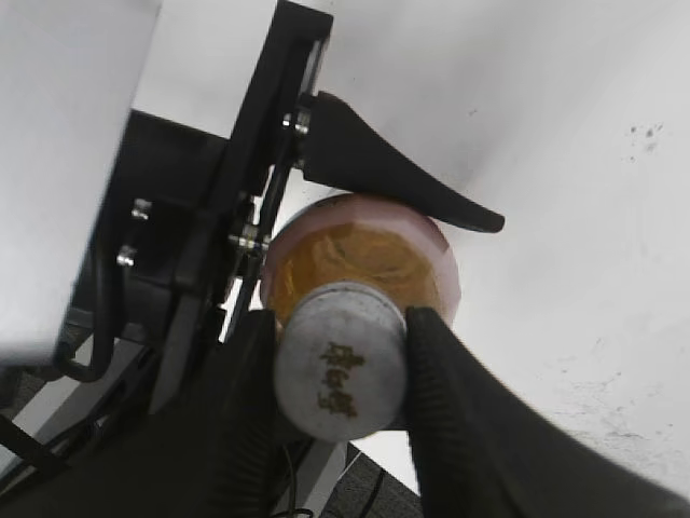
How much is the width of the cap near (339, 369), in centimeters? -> 2.6cm
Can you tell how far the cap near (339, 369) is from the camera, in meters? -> 0.105m
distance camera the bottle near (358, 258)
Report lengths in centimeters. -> 13.8cm
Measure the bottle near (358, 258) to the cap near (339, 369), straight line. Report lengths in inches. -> 1.6in
